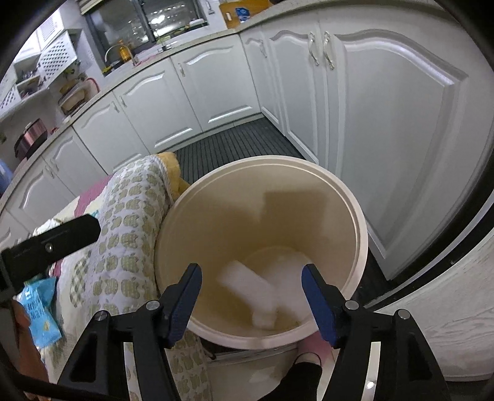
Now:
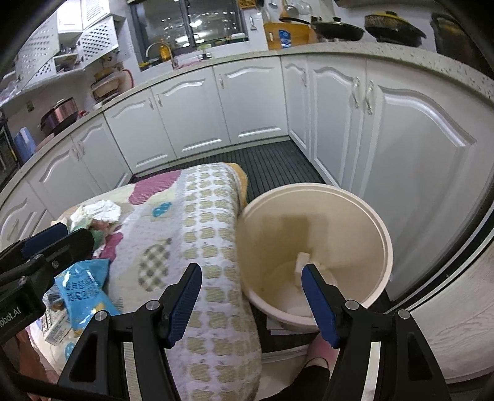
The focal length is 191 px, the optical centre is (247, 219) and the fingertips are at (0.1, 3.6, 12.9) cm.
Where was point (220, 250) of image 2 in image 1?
[121, 261]
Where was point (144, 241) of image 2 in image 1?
[75, 256]
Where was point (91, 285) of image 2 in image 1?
[39, 305]
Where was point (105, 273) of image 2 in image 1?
[52, 291]
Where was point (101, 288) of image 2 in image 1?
[47, 307]
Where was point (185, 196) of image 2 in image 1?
[109, 201]
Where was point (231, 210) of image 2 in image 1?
[142, 209]
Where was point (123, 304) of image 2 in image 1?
[62, 320]
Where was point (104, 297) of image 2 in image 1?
[49, 315]
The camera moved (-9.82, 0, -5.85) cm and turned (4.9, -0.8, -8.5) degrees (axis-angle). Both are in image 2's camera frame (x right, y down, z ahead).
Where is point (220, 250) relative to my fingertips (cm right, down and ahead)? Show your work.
Same point in image 1: (121, 261)
Lens distortion: too large to triangulate
Depth by eye: about 21.1 cm
Right of the camera = (x - centre x) * depth / focal length = (220 - 247) * 21.1 / 191 = -3.0 cm
Down from the camera = (y - centre y) * depth / focal length = (250 - 219) * 21.1 / 191 = 3.4 cm
Offset = (right, down, depth) - fingertips = (-3.0, 3.4, 21.1) - (0.1, 3.6, 12.9) = (-3.1, -0.2, 8.2) cm
If I closed now, would that point be between the fingertips? no
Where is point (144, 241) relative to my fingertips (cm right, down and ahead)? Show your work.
Same point in image 1: (75, 256)
Lens distortion: too large to triangulate
Depth by eye: about 24.3 cm
Right of the camera: about -14.8 cm
Down from the camera: about 3.1 cm
Offset = (right, down, depth) - fingertips = (-14.8, 3.1, 24.3) - (0.1, 3.6, 12.9) = (-14.9, -0.5, 11.4) cm
If I closed now, would that point be between the fingertips? no
